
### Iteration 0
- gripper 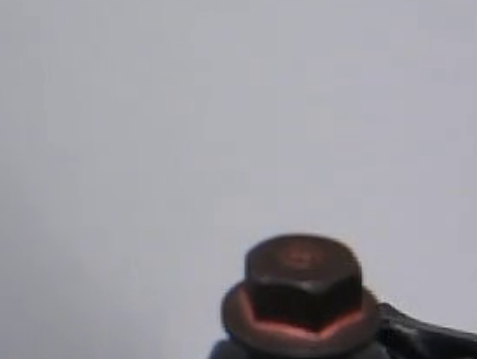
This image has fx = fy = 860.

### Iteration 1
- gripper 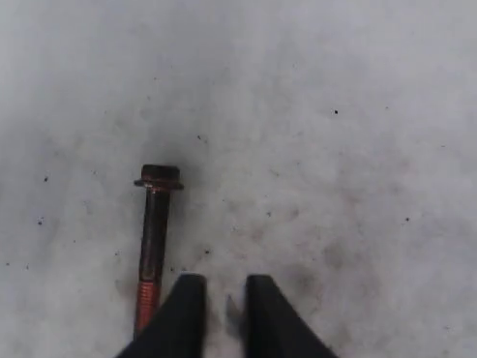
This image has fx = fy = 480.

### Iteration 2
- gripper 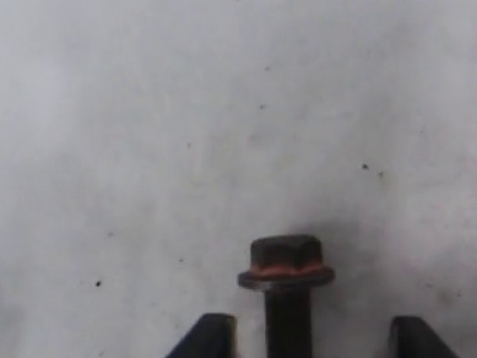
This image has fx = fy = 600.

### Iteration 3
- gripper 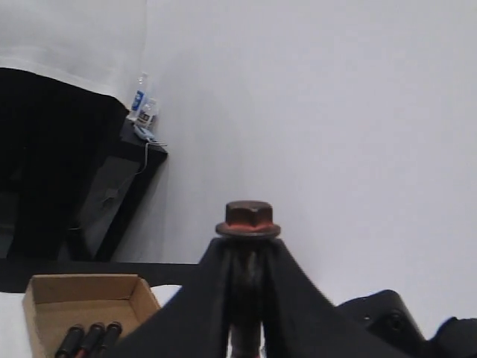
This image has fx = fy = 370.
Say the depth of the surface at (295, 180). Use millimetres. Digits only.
964

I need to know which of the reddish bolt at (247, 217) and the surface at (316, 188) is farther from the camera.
surface at (316, 188)

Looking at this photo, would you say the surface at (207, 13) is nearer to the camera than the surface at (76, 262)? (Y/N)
N

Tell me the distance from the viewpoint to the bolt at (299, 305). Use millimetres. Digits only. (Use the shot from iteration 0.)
98

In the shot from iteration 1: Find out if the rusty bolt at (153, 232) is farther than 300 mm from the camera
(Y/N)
N

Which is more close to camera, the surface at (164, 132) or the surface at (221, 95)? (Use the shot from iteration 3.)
surface at (221, 95)

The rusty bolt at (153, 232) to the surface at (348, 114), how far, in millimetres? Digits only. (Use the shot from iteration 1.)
94

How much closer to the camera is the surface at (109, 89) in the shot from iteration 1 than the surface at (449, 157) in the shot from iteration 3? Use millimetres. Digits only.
500

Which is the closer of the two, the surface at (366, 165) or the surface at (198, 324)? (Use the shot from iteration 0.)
surface at (366, 165)

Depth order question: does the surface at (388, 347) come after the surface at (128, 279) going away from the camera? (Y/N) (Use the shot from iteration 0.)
N

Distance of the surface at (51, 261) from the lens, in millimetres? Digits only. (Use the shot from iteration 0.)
880

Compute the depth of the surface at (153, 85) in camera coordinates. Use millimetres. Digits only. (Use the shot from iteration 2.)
146

